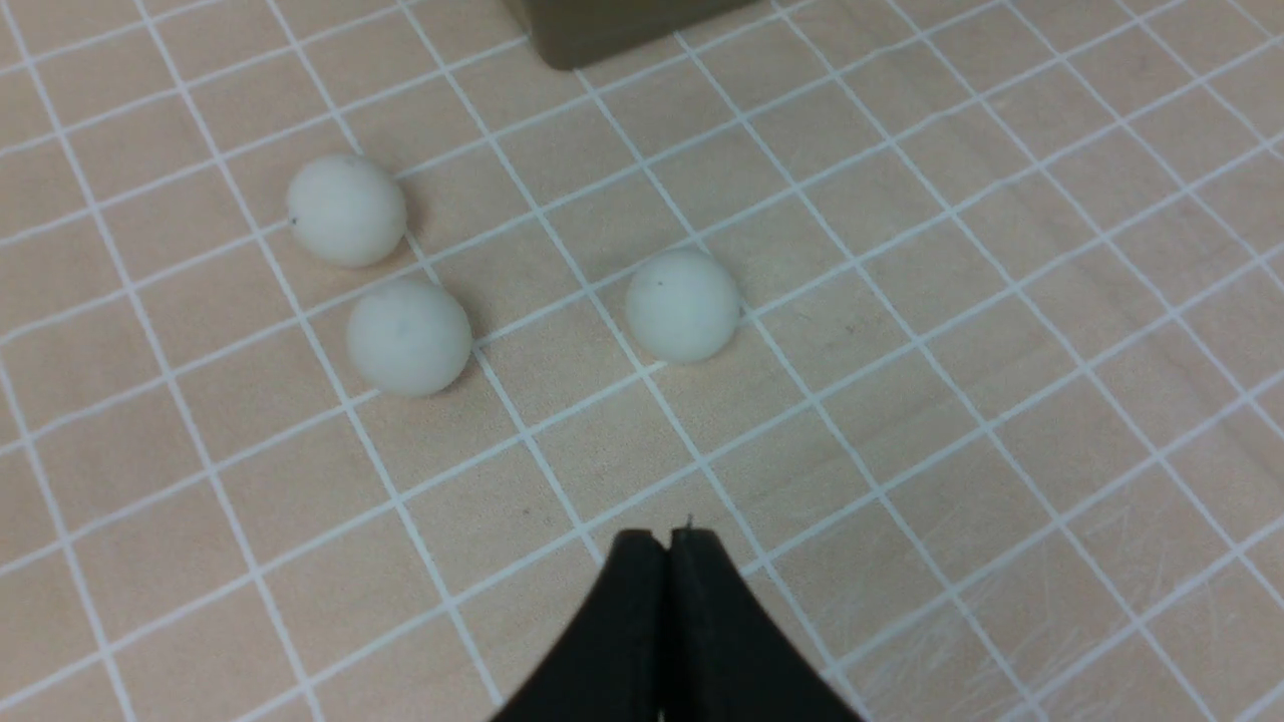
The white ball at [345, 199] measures 38 mm across.
